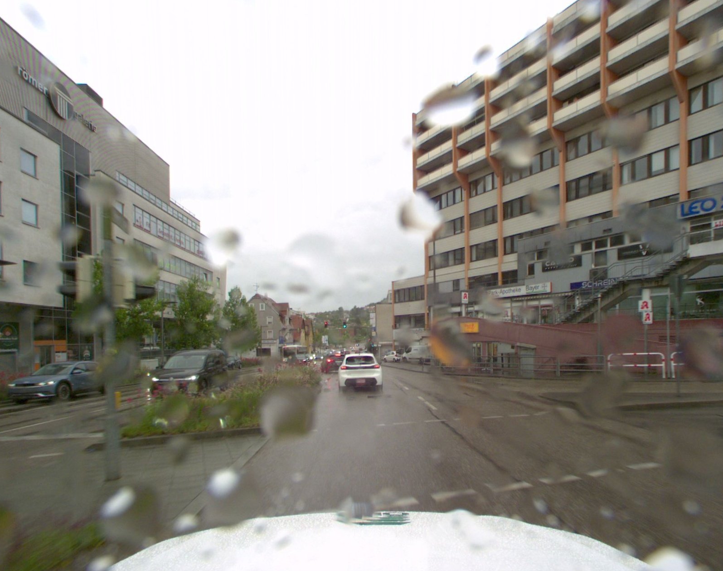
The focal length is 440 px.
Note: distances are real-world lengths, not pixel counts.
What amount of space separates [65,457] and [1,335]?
104 ft

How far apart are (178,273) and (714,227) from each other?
5436cm

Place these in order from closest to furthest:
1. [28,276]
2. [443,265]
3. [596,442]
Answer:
[596,442] < [28,276] < [443,265]

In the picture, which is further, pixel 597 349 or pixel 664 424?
pixel 597 349

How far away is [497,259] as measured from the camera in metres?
48.9

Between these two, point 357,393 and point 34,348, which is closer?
point 357,393

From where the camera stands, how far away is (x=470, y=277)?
51.7 metres

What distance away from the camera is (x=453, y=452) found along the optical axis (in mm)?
6276

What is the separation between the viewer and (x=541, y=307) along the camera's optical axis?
36510 mm

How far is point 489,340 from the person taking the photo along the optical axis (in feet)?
91.4

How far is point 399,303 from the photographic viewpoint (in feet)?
208

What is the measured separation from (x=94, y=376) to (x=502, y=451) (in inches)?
755

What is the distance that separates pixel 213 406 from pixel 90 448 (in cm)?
216

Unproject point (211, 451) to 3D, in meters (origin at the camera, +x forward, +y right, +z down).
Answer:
(7.91, -2.80, 3.06)

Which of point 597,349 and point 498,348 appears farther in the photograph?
point 498,348

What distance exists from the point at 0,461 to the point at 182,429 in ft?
8.81

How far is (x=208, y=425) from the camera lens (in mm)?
7871

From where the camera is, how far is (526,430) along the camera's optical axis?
7.79 metres

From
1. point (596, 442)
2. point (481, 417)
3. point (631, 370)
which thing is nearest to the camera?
point (596, 442)

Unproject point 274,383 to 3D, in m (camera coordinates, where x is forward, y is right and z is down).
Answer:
(12.45, -2.49, 2.81)

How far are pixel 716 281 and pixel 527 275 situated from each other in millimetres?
13728

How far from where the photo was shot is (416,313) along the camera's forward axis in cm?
5990

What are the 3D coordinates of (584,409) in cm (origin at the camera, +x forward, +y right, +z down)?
(1051, 556, 304)
